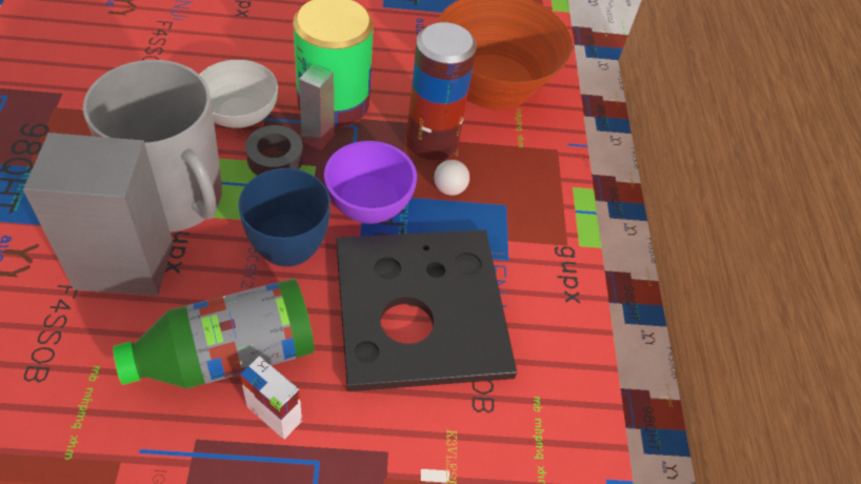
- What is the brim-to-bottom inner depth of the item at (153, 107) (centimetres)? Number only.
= 10.8
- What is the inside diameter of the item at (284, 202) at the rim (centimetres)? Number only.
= 7.3
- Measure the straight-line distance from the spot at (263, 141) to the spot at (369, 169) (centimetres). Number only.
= 10.7
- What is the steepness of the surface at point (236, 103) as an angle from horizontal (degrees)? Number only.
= 1
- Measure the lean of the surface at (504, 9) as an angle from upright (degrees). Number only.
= 24
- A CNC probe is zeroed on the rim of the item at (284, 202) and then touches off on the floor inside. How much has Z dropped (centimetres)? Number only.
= 5.1
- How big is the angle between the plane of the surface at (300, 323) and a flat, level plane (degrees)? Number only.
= 40
